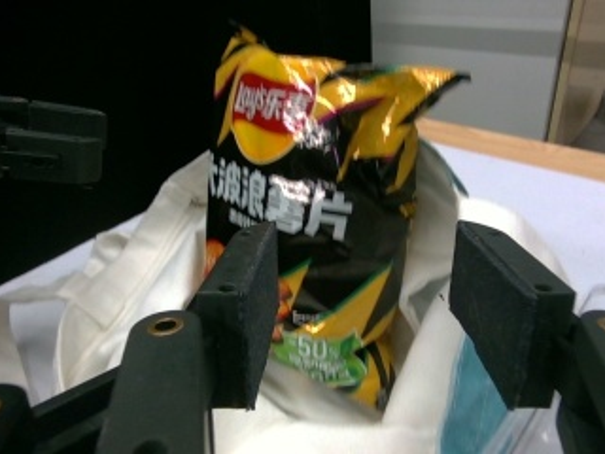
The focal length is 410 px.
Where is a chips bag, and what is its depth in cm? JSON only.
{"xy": [314, 150], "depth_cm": 19.3}
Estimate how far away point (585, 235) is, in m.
0.329
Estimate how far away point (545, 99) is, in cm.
134.9
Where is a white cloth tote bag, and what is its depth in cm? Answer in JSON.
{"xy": [137, 279], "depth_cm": 30.4}
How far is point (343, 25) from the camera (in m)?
1.410
